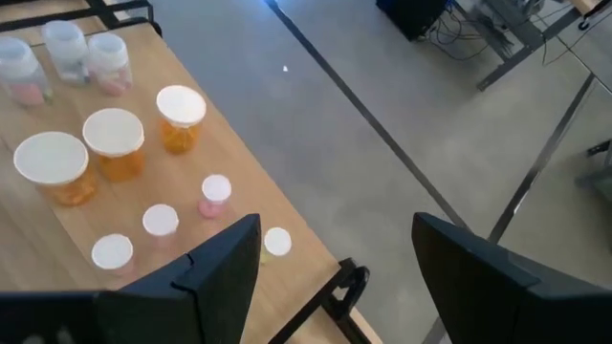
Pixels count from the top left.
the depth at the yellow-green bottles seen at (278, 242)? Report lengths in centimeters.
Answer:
29
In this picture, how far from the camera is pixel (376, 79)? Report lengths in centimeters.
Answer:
211
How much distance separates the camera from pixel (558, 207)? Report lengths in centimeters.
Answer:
237
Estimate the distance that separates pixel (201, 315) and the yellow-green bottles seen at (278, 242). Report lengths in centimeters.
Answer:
23
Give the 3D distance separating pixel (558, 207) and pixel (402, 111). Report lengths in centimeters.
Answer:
150
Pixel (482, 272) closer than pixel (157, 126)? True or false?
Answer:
True.
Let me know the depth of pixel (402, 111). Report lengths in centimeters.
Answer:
209
